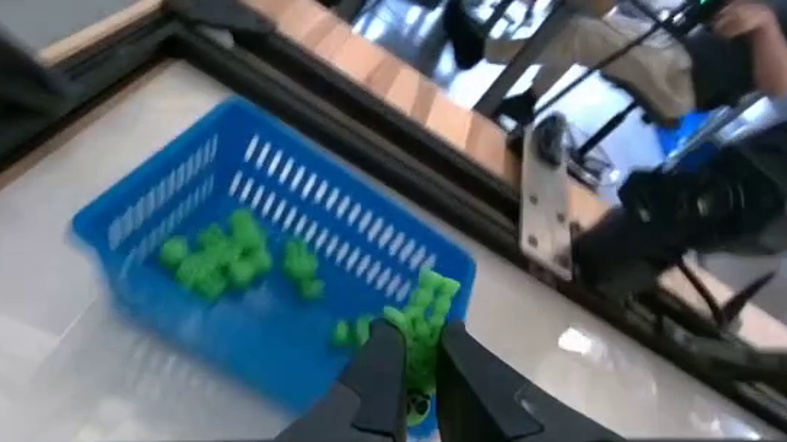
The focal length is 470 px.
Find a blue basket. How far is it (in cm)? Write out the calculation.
Location: (238, 164)
Edges: (205, 360), (340, 164)
Size in the image = sqrt((340 - 205)^2 + (360 - 164)^2) = 238 px
Actual size: about 12.1 cm
Distance from the camera = focal length * actual size / size in the image = 470 * 12.1 / 238 = 23.9 cm
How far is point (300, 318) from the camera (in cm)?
25.1
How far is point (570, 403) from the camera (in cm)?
32.1
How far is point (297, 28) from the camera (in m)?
0.423
